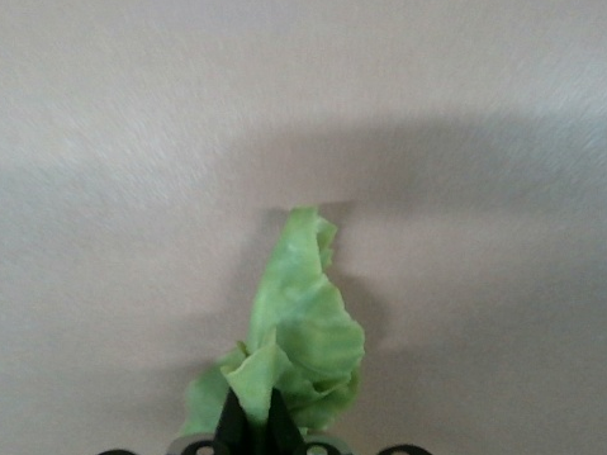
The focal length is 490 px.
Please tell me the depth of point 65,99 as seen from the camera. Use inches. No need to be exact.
6 in

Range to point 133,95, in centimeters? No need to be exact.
16 cm

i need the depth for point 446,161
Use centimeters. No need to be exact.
16 cm

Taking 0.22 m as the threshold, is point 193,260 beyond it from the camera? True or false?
false

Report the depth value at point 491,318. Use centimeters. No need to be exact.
17 cm

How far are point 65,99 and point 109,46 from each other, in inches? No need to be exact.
1 in

